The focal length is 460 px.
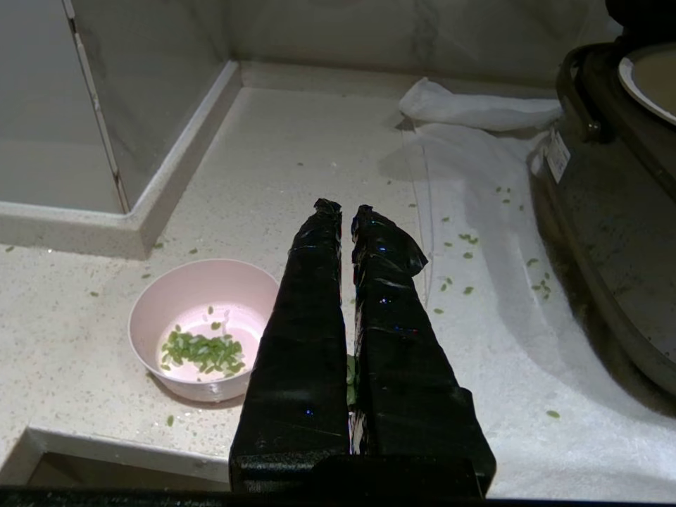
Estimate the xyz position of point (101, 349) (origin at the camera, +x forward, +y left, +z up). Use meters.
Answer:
(0.354, 0.192, -0.078)

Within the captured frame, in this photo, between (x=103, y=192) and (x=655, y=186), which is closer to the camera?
(x=655, y=186)

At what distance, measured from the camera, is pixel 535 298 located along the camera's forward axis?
1.425ft

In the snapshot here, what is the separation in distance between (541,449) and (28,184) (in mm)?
472

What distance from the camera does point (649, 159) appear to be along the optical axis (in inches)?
12.99

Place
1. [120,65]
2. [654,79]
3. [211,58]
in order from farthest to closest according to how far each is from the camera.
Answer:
1. [211,58]
2. [654,79]
3. [120,65]

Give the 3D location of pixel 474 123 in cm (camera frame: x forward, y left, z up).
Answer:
(64.5, -18.4, 17.7)

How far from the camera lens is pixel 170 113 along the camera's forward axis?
48.6 cm

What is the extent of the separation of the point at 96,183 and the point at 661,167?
428mm

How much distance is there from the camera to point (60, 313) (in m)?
0.376

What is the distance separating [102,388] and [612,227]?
0.405 metres

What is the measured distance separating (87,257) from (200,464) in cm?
23.5

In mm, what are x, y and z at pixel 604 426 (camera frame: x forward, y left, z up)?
(347, -191, -125)

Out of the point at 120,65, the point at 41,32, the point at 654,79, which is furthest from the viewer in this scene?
the point at 654,79

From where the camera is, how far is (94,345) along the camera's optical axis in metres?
0.357

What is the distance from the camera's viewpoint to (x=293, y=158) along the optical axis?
23.07 inches

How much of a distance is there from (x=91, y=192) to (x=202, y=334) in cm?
16.5

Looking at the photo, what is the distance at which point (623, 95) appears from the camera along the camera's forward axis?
387mm

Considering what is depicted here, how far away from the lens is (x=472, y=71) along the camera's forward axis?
0.716 m

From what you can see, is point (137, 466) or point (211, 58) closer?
point (137, 466)

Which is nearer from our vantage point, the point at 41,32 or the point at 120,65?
the point at 41,32

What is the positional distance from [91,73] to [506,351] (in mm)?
391

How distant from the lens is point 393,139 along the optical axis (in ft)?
2.089
